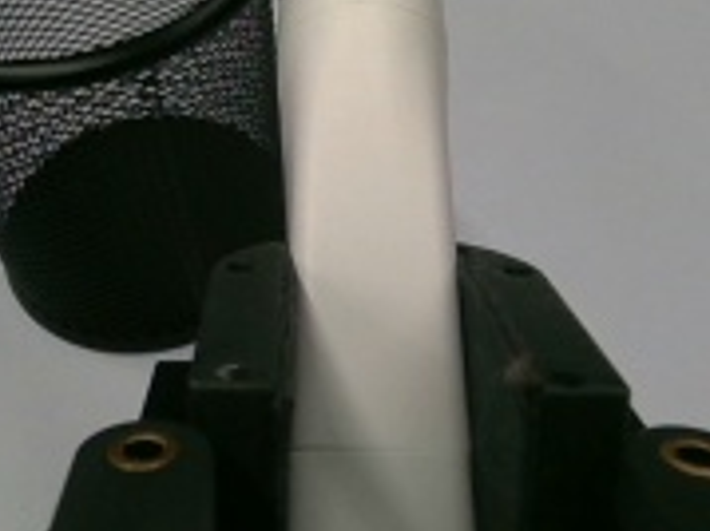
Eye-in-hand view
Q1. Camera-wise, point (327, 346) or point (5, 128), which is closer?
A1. point (327, 346)

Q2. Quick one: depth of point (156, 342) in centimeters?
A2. ~22.0 cm

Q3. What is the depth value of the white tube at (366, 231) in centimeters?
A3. ~9.6 cm

